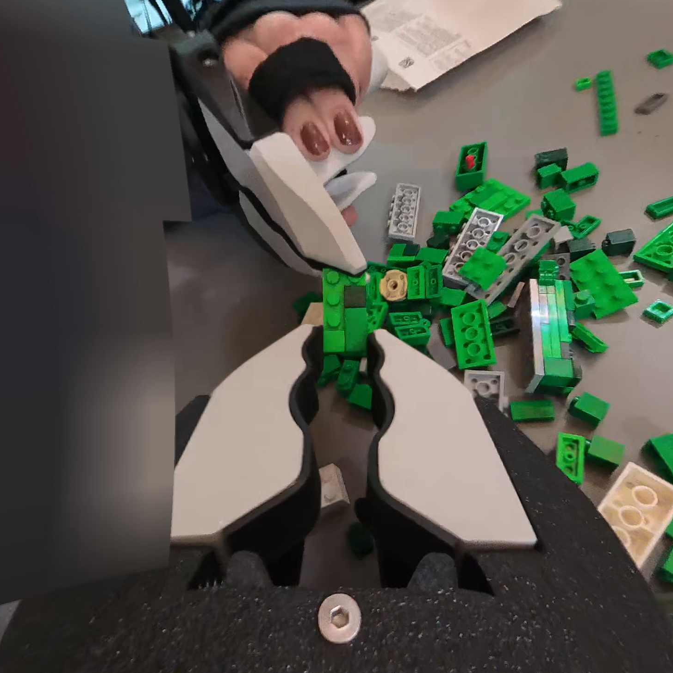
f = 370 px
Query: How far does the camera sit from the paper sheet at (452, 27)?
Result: 0.337 m.
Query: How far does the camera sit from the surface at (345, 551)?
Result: 0.143 m.
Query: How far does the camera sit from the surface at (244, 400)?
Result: 0.092 m.
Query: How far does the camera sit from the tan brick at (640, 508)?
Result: 0.112 m.
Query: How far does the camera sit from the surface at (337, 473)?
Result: 0.155 m.
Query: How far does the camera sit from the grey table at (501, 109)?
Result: 0.278 m.
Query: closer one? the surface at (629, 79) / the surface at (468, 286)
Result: The surface at (468, 286).
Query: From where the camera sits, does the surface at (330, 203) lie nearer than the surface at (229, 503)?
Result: No.
